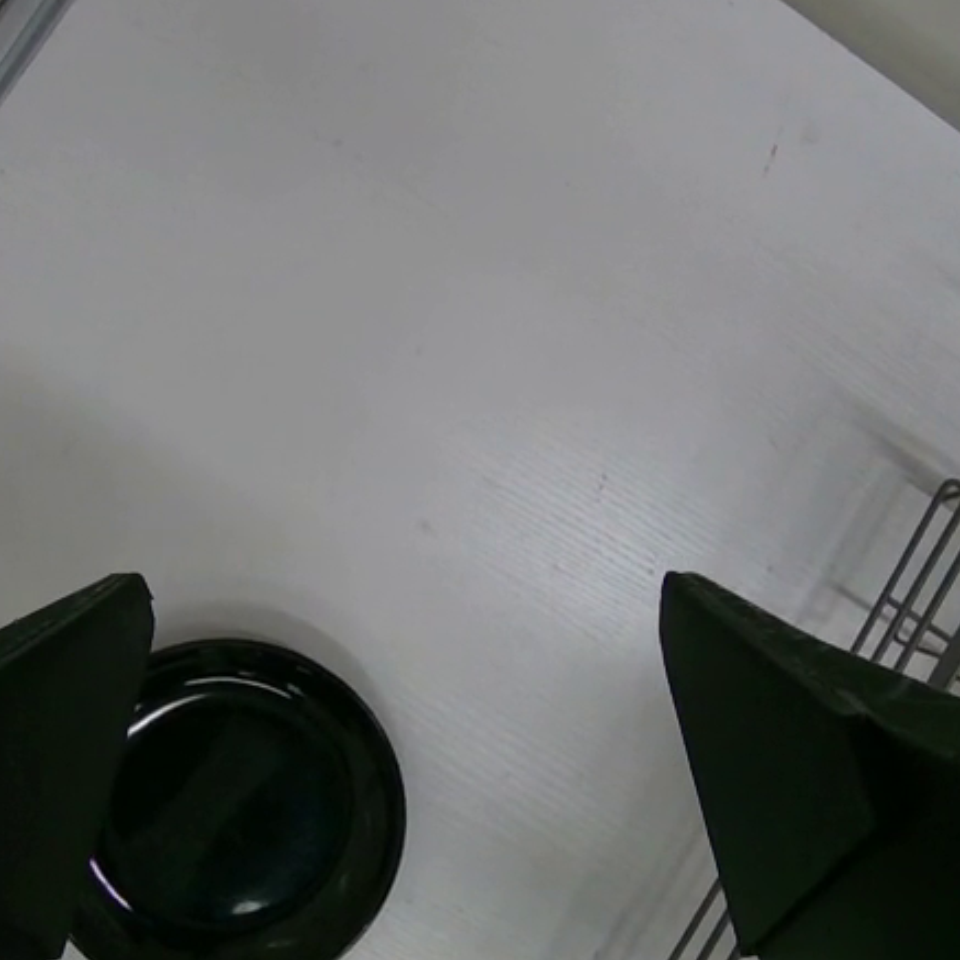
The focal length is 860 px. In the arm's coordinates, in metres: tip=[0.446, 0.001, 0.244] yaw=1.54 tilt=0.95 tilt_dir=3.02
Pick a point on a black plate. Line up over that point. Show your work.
Black plate: pixel (247, 853)
Spot straight below the gripper: (351, 563)
Error right in the picture ≈ -0.043 m
Error up in the picture ≈ -0.120 m
Picture right, in the arm's axes = (cos(yaw), sin(yaw)) = (cos(1.54), sin(1.54)) = (0.031, 1.000)
Picture up, in the arm's axes = (-sin(yaw), cos(yaw)) = (-1.000, 0.031)
Move = error right × picture right + error up × picture up = -0.043 × (0.031, 1.000) + (-0.120) × (-1.000, 0.031) = (0.119, -0.047) m
Target = tip + move = (0.446, 0.001) + (0.119, -0.047) = (0.565, -0.046) m
Length of the move = √(0.119² + (-0.047)²) = 0.128 m
Lined up before moving (within 0.02 m)? 0.128 ≥ 0.02, so no
